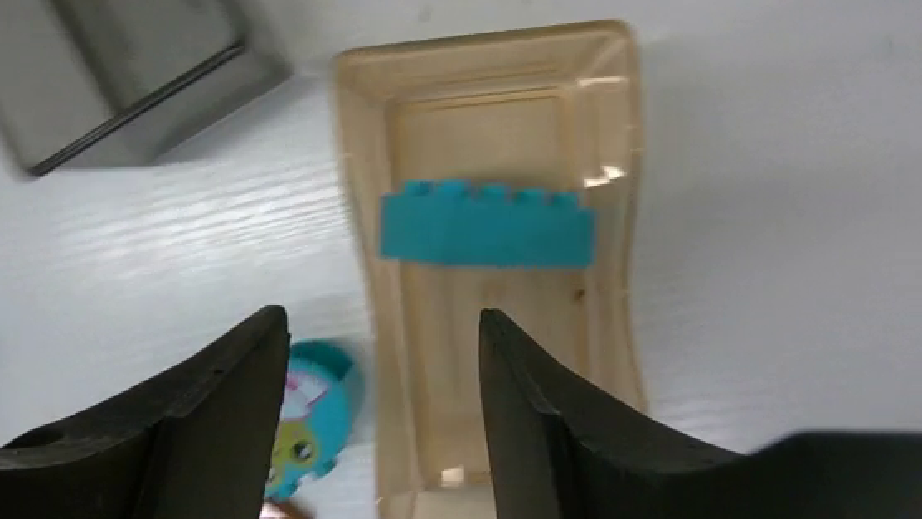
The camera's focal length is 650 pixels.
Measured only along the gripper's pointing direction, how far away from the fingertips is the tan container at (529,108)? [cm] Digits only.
10.5
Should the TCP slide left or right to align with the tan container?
right
